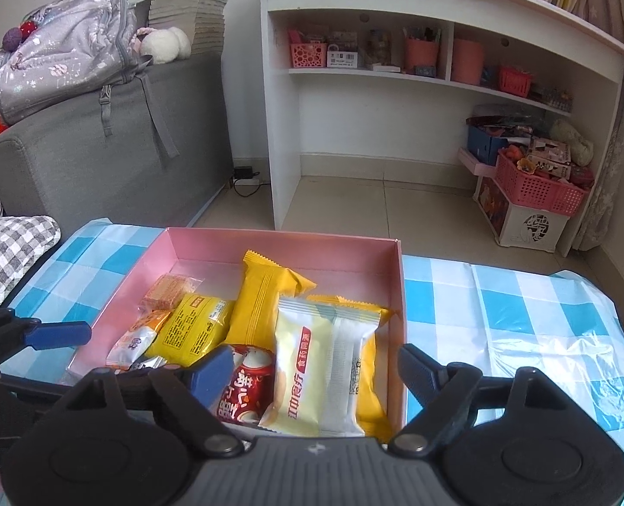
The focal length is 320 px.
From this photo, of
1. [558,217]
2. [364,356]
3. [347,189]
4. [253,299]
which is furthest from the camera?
[347,189]

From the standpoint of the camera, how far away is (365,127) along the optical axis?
1.122 meters

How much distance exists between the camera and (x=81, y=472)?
36mm

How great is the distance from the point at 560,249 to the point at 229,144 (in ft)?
3.996

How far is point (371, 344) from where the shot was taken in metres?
0.209

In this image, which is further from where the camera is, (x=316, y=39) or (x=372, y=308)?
(x=316, y=39)

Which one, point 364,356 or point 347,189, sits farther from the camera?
point 347,189

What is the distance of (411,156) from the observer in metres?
1.165

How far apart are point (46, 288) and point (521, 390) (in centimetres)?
47.3

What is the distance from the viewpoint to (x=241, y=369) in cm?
19.4

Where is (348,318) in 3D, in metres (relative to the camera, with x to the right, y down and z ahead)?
(0.022, 0.040, 0.193)

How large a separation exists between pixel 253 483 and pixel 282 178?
3.061 ft

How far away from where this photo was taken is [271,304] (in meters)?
0.234

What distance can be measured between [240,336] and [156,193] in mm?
629

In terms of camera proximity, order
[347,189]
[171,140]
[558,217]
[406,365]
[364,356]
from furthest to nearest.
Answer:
[347,189]
[558,217]
[171,140]
[364,356]
[406,365]

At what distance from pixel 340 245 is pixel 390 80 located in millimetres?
941

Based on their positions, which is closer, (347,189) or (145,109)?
(145,109)

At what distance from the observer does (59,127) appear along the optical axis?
385 millimetres

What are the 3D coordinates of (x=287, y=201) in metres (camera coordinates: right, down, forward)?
(-0.078, -0.166, 1.032)

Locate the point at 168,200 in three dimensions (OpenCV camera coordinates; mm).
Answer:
(-370, -142, 771)

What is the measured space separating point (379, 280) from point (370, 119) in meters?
0.953

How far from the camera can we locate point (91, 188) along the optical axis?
1.612ft

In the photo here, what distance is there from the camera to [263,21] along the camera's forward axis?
594mm
